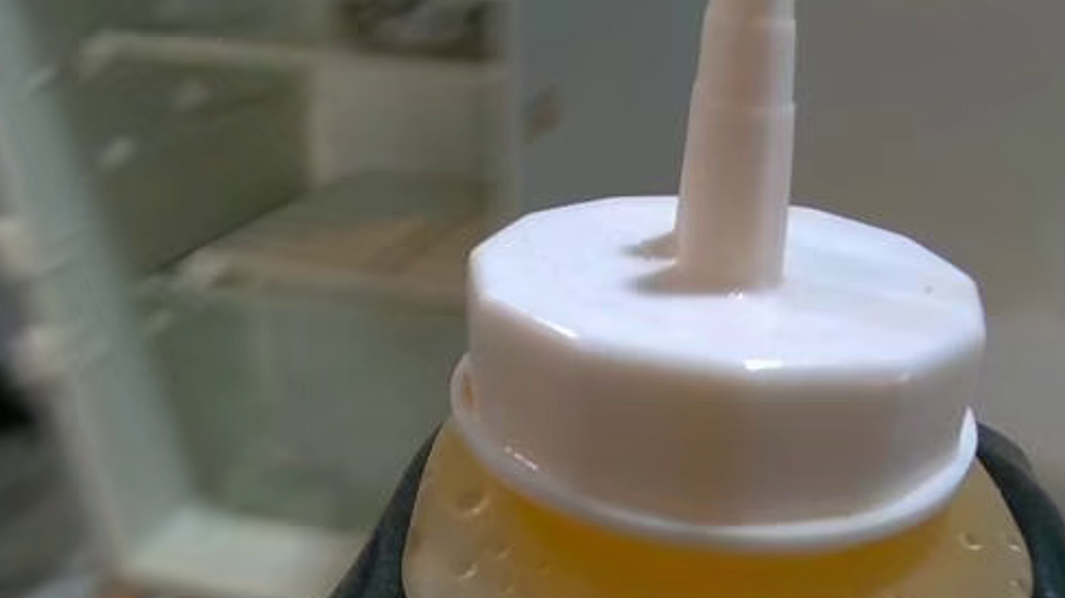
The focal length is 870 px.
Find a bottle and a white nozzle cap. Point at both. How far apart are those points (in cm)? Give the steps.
Bottle: at (716, 568), depth ≈ 5.6 cm
White nozzle cap: at (640, 354), depth ≈ 5.4 cm
Offset in the image plane ≈ 1.4 cm
Depth offset = 5.6 - 5.4 = 0.2 cm
Straight-line distance = √(offset in the image plane² + depth offset²) = √(1.4² + 0.2²) = 1.4 cm
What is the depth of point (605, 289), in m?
0.061
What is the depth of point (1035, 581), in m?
0.064
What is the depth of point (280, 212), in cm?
77.4
